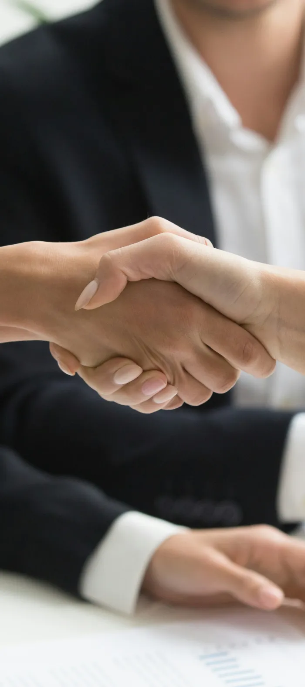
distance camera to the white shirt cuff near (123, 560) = 80cm
